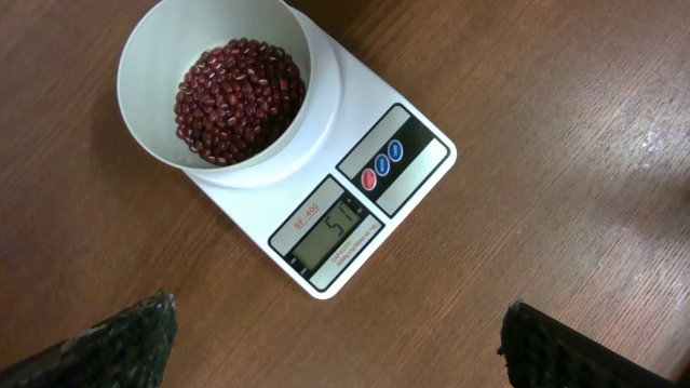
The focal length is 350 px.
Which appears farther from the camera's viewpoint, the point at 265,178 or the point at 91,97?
the point at 91,97

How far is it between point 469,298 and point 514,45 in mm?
204

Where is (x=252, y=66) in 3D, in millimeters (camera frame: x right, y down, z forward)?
(-64, -88, 242)

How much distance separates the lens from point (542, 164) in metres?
0.268

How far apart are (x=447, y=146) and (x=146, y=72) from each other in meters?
0.211

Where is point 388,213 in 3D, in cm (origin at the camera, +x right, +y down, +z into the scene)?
(3.1, 1.4, 25.5)

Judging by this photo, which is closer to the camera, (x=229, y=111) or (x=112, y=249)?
(x=229, y=111)

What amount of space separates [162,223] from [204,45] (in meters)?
0.143

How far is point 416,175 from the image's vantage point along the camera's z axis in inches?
10.11

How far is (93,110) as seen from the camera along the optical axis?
305 millimetres

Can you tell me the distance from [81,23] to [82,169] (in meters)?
0.139

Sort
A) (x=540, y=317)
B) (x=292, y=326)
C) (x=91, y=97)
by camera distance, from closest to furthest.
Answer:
(x=540, y=317) → (x=292, y=326) → (x=91, y=97)

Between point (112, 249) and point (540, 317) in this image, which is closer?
point (540, 317)

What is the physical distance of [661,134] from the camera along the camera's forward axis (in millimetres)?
264

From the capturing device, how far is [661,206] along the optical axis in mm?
257

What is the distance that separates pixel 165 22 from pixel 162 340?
0.210 m

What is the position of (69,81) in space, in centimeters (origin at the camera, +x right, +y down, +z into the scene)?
(-24.7, -10.1, 31.1)

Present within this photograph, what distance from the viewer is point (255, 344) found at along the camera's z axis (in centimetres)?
26.4

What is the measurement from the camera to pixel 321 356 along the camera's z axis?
10.21 inches

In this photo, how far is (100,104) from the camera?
30.6cm

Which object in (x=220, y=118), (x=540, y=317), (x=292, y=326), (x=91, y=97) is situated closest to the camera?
(x=540, y=317)

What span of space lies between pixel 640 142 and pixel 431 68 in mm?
169

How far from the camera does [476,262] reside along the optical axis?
0.855 ft
